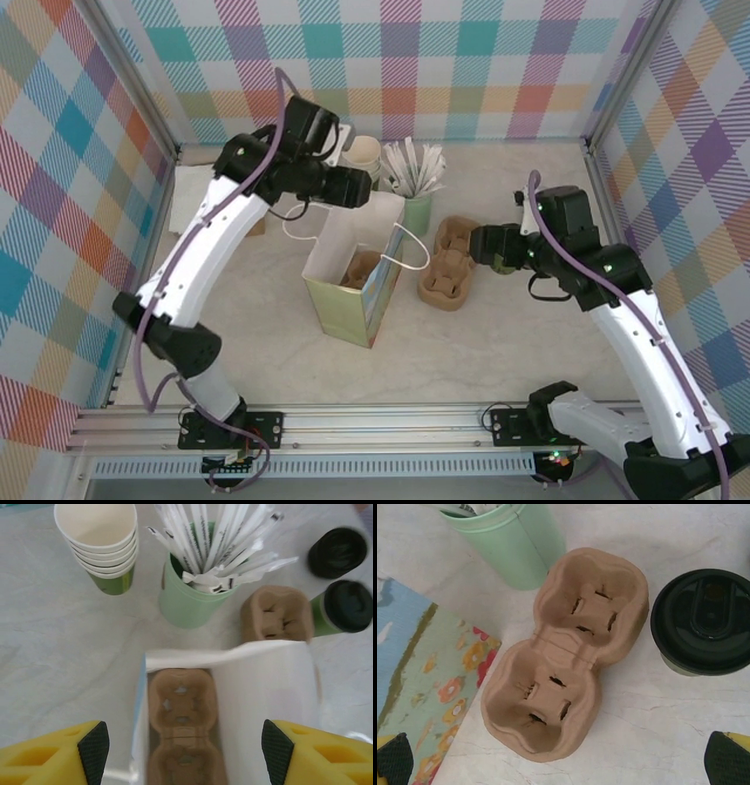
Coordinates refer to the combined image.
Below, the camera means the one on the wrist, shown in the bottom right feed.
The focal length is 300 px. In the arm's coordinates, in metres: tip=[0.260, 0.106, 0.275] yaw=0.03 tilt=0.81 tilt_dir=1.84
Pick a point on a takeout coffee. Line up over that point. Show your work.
Takeout coffee: at (712, 621)
Spot straight below the gripper: (614, 740)
Gap right in the picture ≈ 0.090 m
Gap up in the picture ≈ 0.087 m
Picture right, in the arm's axes = (cos(yaw), sin(yaw)) = (cos(0.03), sin(0.03)) = (1.000, 0.030)
Picture up, in the arm's axes = (-sin(yaw), cos(yaw)) = (-0.030, 1.000)
Move = gap right × picture right + gap up × picture up = 0.090 × (1.000, 0.030) + 0.087 × (-0.030, 1.000) = (0.087, 0.090) m
Target = tip + move = (0.260, 0.106) + (0.087, 0.090) = (0.347, 0.196) m
Distance to move = √(0.087² + 0.090²) = 0.125 m
Lined up to begin with (within 0.02 m)? 0.125 ≥ 0.02, so no
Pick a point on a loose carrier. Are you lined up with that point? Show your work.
Loose carrier: at (568, 654)
Spot straight below the gripper: (614, 740)
Gap right in the picture ≈ -0.032 m
Gap up in the picture ≈ 0.079 m
Picture right, in the arm's axes = (cos(yaw), sin(yaw)) = (cos(0.03), sin(0.03)) = (1.000, 0.030)
Picture up, in the arm's axes = (-sin(yaw), cos(yaw)) = (-0.030, 1.000)
Move = gap right × picture right + gap up × picture up = -0.032 × (1.000, 0.030) + 0.079 × (-0.030, 1.000) = (-0.034, 0.078) m
Target = tip + move = (0.260, 0.106) + (-0.034, 0.078) = (0.226, 0.184) m
Distance to move = √((-0.034)² + 0.078²) = 0.085 m
Lined up (within 0.02 m)? 0.085 ≥ 0.02, so no
